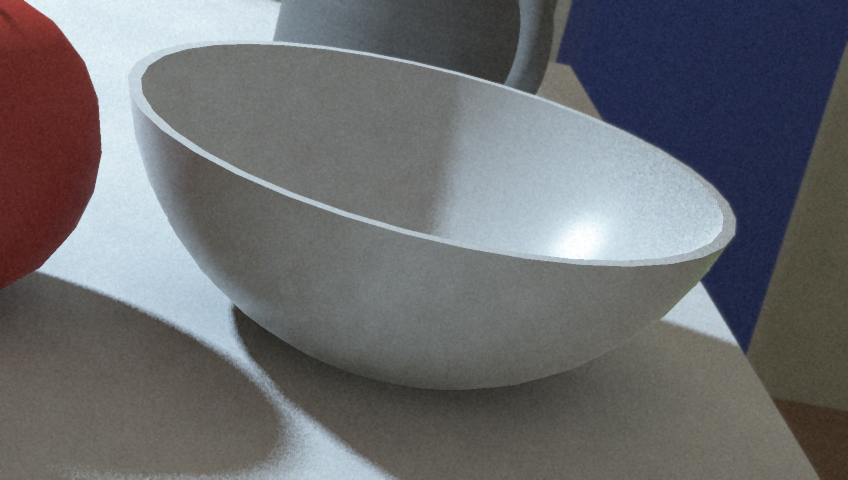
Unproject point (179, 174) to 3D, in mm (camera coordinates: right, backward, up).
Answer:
(-51, -406, 14)

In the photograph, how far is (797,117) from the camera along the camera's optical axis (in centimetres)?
196.3

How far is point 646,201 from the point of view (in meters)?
0.485

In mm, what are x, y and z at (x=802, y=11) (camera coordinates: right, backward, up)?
(374, -1925, 226)

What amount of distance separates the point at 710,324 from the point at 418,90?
0.101 meters

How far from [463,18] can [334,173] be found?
0.113 meters

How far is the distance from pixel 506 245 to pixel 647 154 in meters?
0.043

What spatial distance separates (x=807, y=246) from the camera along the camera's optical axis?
306.0 cm

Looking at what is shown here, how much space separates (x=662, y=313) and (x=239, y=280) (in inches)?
3.66

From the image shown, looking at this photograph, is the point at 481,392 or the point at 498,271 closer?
the point at 498,271

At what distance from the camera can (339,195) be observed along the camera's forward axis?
502mm

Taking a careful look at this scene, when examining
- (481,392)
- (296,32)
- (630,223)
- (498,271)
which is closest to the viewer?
(498,271)

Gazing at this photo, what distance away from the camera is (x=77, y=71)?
40.3 cm

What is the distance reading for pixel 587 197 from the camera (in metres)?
0.497

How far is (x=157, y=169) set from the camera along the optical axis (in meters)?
0.416

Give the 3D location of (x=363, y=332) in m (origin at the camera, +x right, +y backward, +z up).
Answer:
(-0.013, -0.403, -0.019)

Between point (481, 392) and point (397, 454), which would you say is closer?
point (397, 454)

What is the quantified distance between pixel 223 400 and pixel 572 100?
0.346 metres

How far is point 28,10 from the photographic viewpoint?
40.3cm

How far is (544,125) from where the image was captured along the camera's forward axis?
0.508 metres

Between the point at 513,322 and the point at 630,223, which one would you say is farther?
the point at 630,223

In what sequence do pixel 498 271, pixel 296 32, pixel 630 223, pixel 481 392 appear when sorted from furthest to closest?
1. pixel 296 32
2. pixel 630 223
3. pixel 481 392
4. pixel 498 271

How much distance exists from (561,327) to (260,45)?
0.133m
